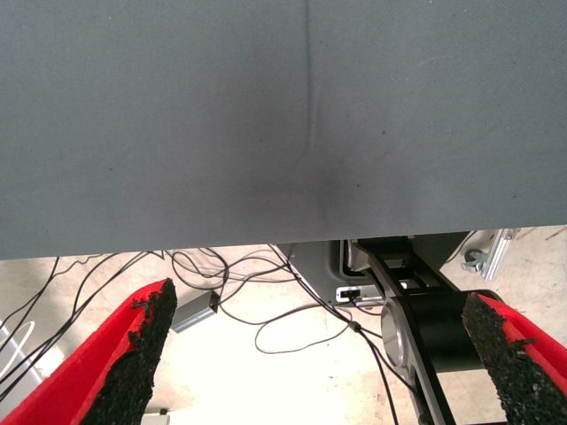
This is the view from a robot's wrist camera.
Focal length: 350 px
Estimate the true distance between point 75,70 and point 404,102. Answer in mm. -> approximately 181 mm
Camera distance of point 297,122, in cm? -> approximately 20.1 cm
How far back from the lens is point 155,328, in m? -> approximately 0.082 m
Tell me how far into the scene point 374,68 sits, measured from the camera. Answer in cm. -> approximately 18.9 cm
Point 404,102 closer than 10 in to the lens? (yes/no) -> yes
